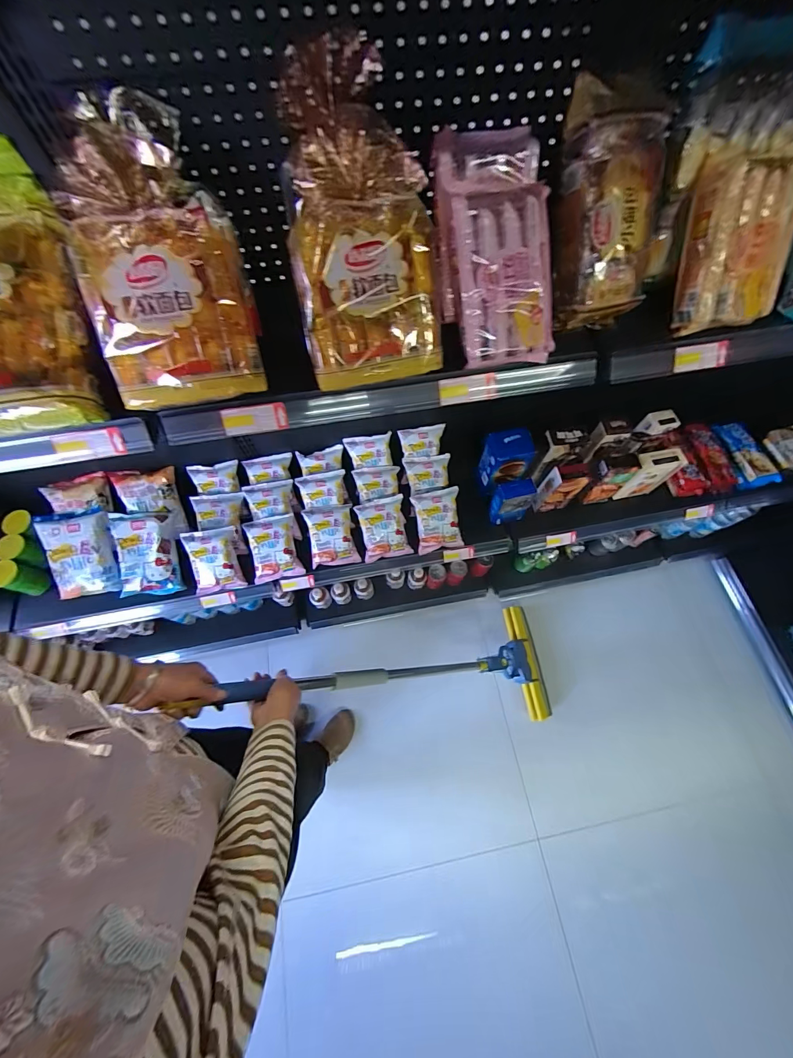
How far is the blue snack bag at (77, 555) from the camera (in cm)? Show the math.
Opposite edges: (69, 515), (86, 597)
True span ≈ 21.5 cm
Span in pixels = √((86 - 69)² + (597 - 515)²) = 84 px
Focal length ≈ 380 px
Depth = focal length · true span / span in pixels = 380 · 21.5 / 84 = 97.3 cm
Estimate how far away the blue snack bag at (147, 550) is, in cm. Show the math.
Opposite edges: (139, 514), (154, 595)
True span ≈ 21.7 cm
Span in pixels = √((154 - 139)² + (595 - 514)²) = 82 px
Depth = focal length · true span / span in pixels = 380 · 21.7 / 82 = 100.6 cm
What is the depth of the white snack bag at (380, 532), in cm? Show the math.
Opposite edges: (378, 499), (391, 558)
True span ≈ 16.6 cm
Span in pixels = √((391 - 378)² + (558 - 499)²) = 60 px
Depth = focal length · true span / span in pixels = 380 · 16.6 / 60 = 105.1 cm
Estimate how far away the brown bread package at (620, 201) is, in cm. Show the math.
Opposite edges: (623, 75), (591, 325)
True span ≈ 34.9 cm
Span in pixels = √((623 - 591)² + (325 - 75)²) = 252 px
Depth = focal length · true span / span in pixels = 380 · 34.9 / 252 = 52.6 cm
